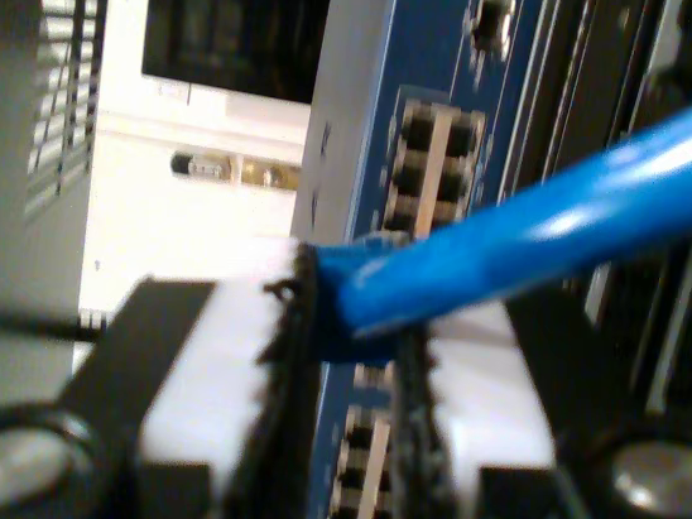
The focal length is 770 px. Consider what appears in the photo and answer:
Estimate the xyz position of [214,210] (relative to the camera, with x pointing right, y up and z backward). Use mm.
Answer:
(-506, 189, -2979)

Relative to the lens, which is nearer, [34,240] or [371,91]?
[371,91]

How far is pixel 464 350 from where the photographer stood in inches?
3.08

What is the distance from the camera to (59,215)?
54.4cm

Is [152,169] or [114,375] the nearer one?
[114,375]

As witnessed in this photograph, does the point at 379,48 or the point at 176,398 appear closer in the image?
the point at 176,398

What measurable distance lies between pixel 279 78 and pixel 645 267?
255.1 centimetres

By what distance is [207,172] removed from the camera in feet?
9.647

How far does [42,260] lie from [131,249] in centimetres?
255.3

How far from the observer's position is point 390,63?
0.744 feet

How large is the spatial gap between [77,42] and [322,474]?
1.202 feet

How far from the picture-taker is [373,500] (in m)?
0.267

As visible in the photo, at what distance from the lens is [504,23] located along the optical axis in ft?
0.742

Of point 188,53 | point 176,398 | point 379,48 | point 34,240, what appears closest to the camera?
point 176,398

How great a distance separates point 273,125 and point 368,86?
2.703 metres

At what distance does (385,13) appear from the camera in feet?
0.758

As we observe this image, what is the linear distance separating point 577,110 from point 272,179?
2801mm

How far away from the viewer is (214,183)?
295.6 centimetres

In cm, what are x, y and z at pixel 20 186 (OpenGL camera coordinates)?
(-18.0, 4.1, -43.7)

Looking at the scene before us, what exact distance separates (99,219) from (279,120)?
77.1 cm

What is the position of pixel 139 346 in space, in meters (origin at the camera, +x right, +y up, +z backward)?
(-0.021, -0.009, -0.078)

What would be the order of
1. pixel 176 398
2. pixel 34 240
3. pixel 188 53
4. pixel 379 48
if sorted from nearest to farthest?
pixel 176 398 → pixel 379 48 → pixel 34 240 → pixel 188 53

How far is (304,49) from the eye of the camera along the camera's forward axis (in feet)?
8.739
